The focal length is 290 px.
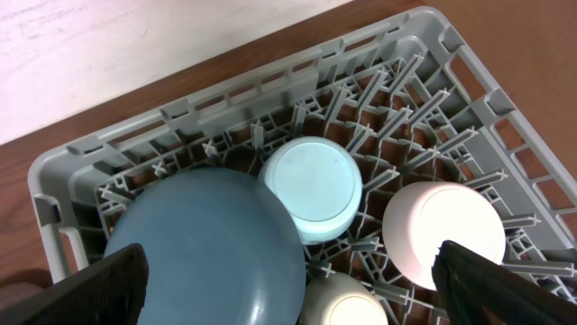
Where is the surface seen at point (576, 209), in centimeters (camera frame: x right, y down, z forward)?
(29.9, 5.0, 29.9)

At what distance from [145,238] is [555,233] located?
42.5 centimetres

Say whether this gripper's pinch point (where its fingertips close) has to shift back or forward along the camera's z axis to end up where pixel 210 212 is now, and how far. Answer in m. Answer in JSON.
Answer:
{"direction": "forward", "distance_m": 0.152}

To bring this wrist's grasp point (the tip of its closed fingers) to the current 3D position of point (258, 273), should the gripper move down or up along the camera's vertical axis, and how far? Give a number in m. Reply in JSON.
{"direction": "down", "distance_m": 0.054}

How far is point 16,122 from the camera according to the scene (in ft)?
1.195

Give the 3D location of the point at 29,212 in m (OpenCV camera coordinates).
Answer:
(-0.317, 0.063, 0.357)

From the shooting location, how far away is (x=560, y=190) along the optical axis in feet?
1.024

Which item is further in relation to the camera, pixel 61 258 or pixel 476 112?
pixel 476 112

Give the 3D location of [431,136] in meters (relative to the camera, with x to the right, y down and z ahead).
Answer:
(0.199, -0.034, 0.399)

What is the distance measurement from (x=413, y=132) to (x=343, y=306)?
259mm

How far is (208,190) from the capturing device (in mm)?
256

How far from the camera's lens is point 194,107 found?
0.320 m

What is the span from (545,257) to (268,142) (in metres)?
0.371

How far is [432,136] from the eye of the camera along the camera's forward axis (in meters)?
0.399

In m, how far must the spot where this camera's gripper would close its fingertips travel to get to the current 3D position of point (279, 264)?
0.154

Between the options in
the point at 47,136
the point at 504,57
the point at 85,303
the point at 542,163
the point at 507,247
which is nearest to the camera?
the point at 85,303

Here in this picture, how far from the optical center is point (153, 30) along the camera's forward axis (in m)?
0.349

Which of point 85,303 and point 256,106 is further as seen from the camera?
point 256,106

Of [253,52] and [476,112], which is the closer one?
[476,112]

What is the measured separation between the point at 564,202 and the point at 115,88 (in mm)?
559

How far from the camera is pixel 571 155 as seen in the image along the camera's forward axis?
0.406 m

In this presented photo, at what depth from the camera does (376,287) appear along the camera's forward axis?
0.331m

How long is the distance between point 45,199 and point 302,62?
11.63 inches

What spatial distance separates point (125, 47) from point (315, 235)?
0.311 metres

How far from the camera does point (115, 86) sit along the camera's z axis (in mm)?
395

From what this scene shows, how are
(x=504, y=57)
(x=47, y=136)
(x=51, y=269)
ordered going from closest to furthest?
(x=51, y=269) → (x=47, y=136) → (x=504, y=57)

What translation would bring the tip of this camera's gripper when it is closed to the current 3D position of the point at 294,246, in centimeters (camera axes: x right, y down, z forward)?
(0.8, 4.1, 16.4)
